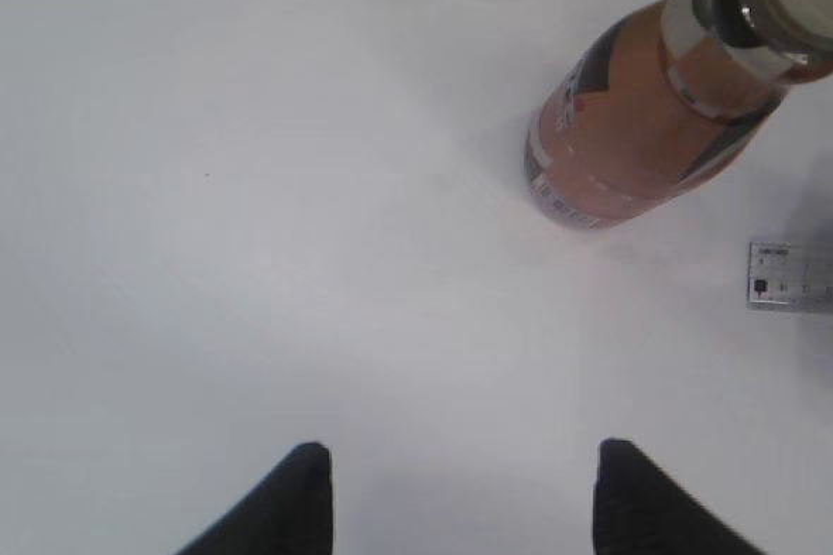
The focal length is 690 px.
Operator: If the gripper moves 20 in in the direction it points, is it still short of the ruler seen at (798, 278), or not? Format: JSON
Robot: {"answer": false}
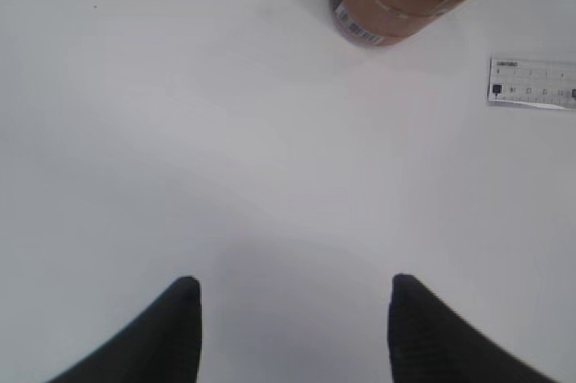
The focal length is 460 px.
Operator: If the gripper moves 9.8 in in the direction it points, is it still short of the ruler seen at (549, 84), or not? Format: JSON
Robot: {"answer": false}
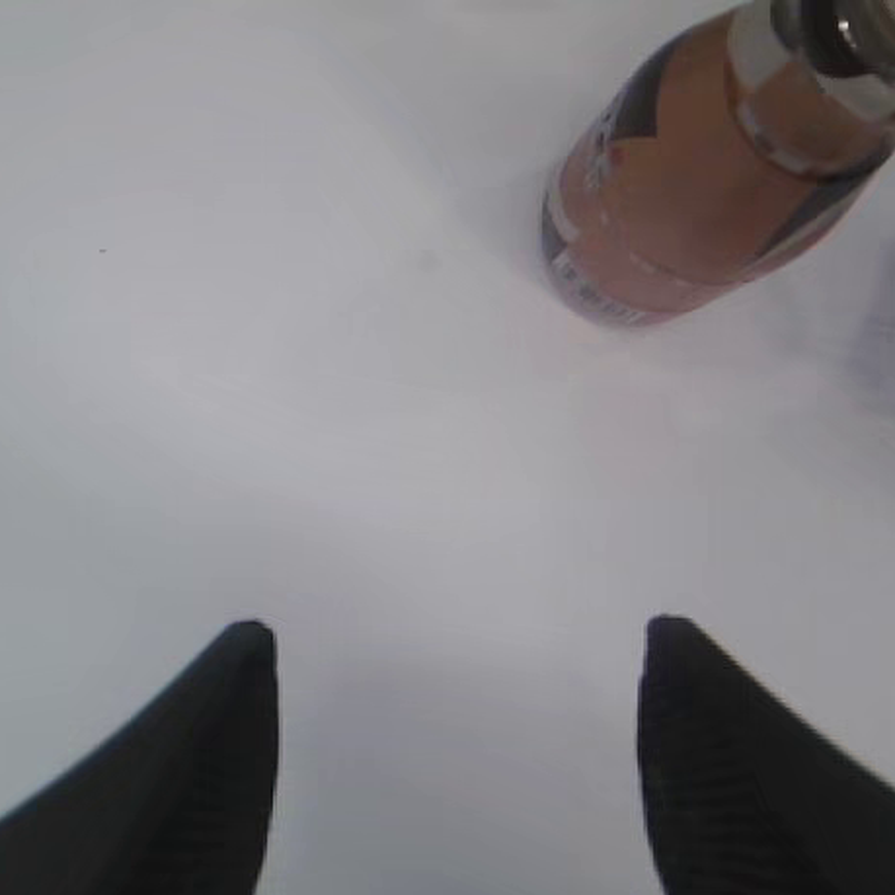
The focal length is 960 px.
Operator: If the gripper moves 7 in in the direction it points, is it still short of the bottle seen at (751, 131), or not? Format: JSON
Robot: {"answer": false}
